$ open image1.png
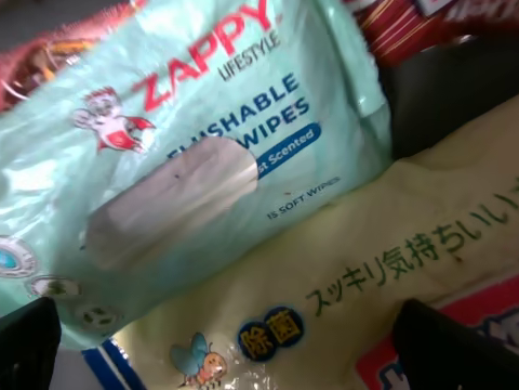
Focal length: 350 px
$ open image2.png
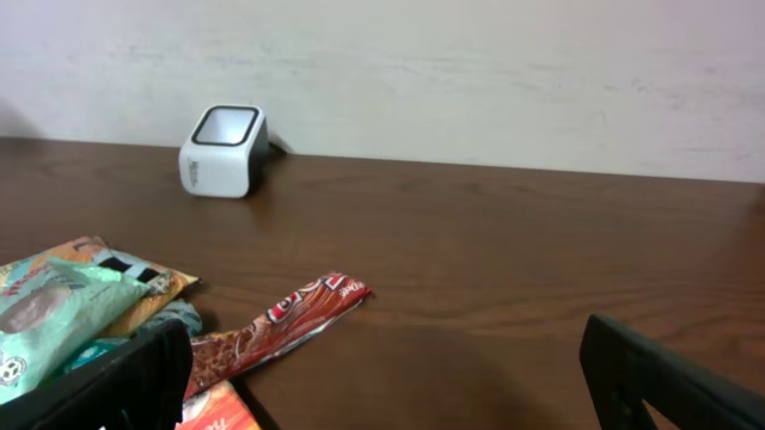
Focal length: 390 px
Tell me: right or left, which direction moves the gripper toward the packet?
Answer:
left
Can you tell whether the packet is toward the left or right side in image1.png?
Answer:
left
